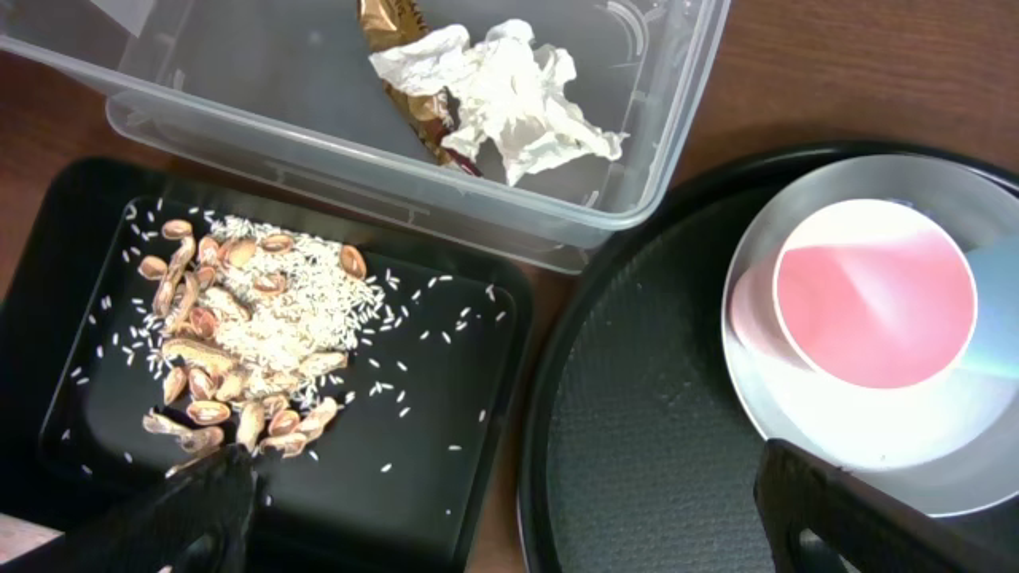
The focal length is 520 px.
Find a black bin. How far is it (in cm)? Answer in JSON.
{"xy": [432, 463], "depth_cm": 28.4}
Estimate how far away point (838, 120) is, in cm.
30.9
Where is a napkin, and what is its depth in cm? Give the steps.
Position in the image: (518, 96)
Edge pixels: (447, 149), (562, 47)
Size in pixels = sqrt((562 - 447)^2 + (149 - 47)^2) = 154 px
Real size: about 8.4 cm
Depth = focal length * real size / size in pixels = 520 * 8.4 / 154 = 28.4 cm
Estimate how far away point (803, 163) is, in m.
0.287
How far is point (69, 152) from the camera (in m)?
0.324
